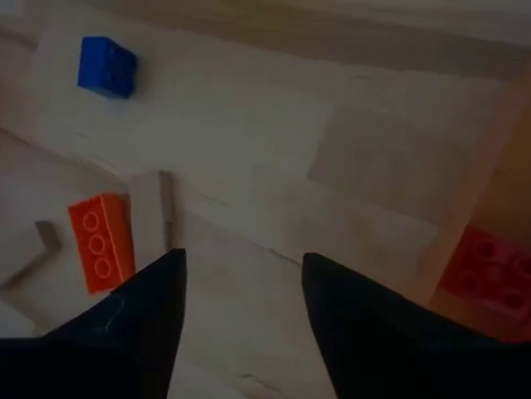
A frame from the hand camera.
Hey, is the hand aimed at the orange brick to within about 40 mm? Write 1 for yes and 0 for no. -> 0
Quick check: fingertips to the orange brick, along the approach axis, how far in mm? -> 121
